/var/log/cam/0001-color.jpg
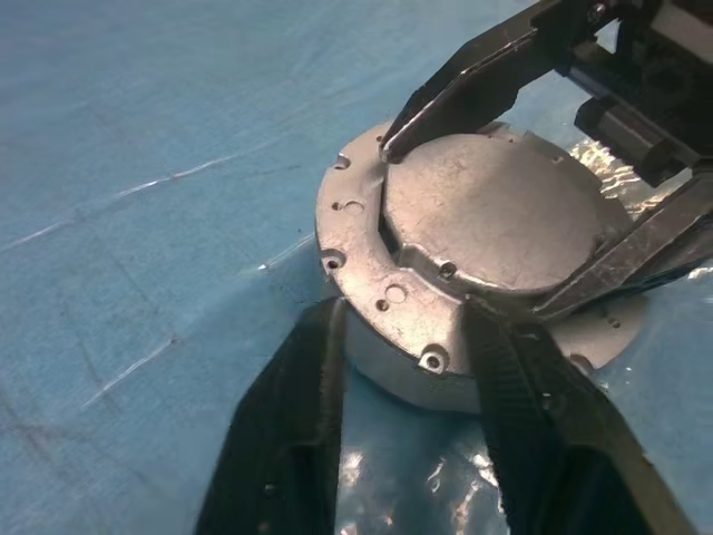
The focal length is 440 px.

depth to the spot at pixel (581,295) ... 9.4 cm
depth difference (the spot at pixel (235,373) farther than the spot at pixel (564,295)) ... 3.3 cm
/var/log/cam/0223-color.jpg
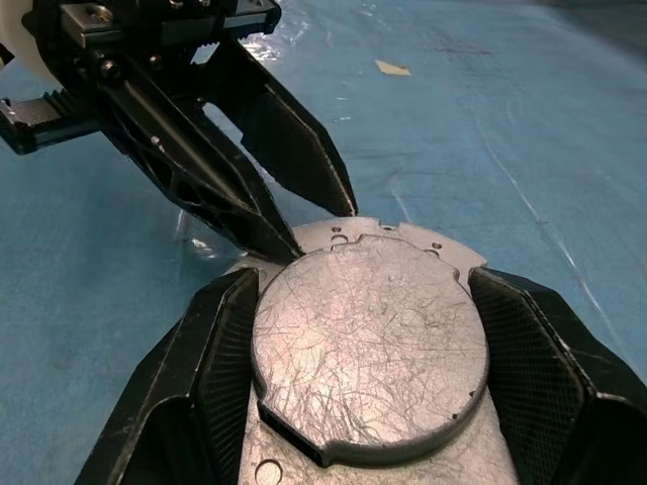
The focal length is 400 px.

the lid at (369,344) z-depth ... 8.1 cm
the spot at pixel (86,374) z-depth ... 12.9 cm
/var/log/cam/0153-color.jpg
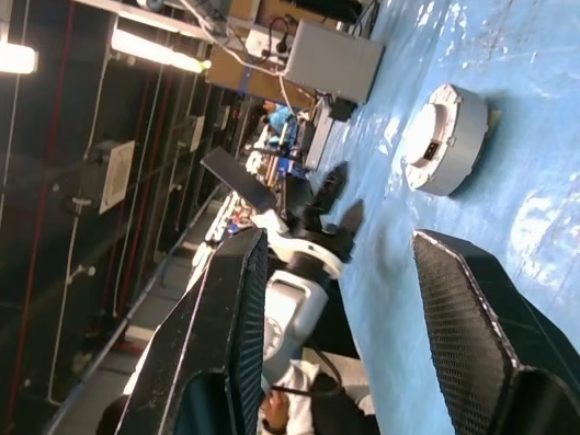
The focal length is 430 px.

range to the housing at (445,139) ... 32.0 cm
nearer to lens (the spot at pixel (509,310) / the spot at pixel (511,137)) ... the spot at pixel (509,310)
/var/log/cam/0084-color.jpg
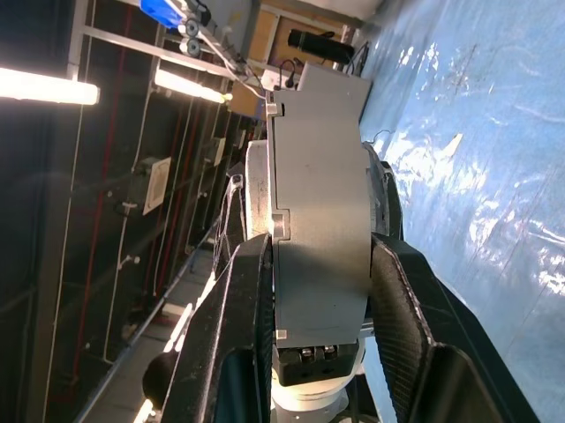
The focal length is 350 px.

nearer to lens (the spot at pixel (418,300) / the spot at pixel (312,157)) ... the spot at pixel (418,300)
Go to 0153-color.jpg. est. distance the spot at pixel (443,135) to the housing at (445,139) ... 0.6 cm
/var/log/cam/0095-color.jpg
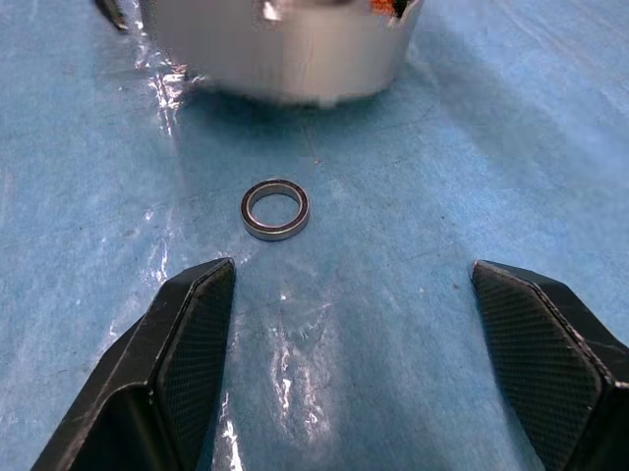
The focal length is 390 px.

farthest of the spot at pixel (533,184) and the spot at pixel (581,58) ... the spot at pixel (581,58)
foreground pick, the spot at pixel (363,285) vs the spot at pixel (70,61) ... the spot at pixel (363,285)
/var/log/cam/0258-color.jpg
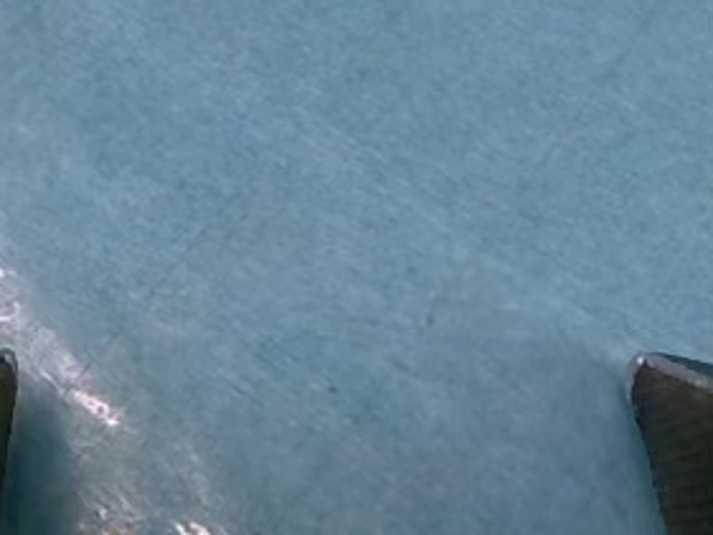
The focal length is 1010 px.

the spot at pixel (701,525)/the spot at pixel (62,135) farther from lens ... the spot at pixel (62,135)
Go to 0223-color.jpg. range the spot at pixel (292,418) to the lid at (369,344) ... 2.1 cm
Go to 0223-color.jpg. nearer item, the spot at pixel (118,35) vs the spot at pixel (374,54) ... the spot at pixel (118,35)
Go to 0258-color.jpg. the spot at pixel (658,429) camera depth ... 10.1 cm
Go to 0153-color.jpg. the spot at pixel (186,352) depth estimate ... 6.4 cm
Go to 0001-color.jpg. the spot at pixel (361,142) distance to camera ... 13.6 cm
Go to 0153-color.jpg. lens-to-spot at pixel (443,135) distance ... 32.4 cm
